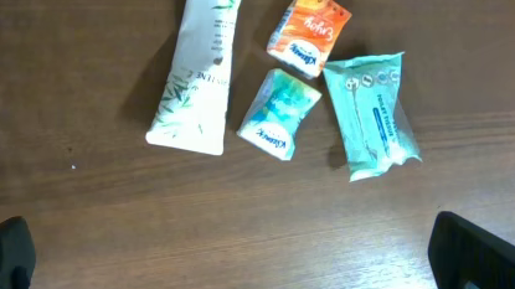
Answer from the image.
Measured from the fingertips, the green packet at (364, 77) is 320 mm away.
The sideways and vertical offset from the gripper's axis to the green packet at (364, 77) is 124 mm to the right and 82 mm down.
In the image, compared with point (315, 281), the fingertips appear higher.
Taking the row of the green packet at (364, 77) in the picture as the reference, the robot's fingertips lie below it.
